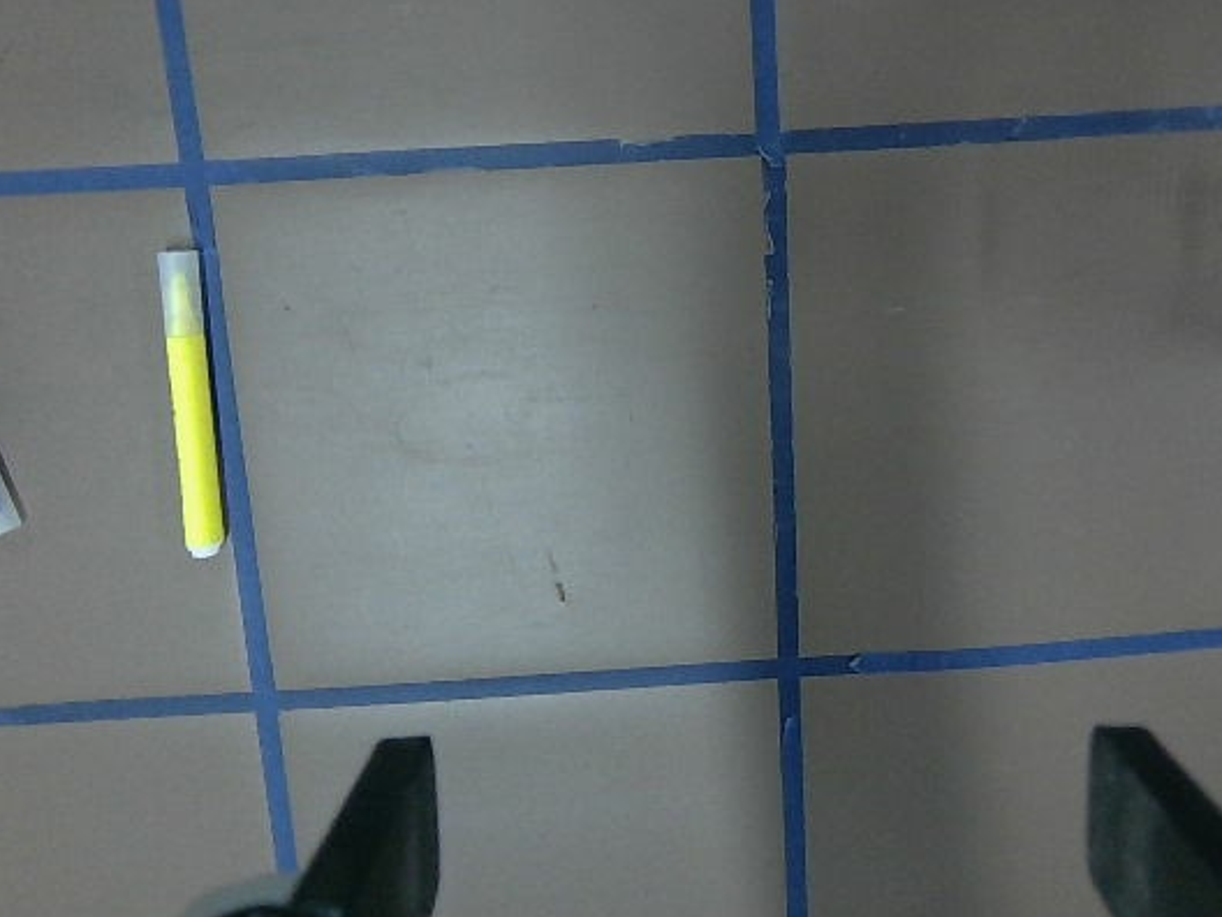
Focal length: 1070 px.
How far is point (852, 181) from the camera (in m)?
0.454
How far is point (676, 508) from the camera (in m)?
0.481
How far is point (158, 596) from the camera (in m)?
0.482
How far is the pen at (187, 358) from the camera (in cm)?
46.2
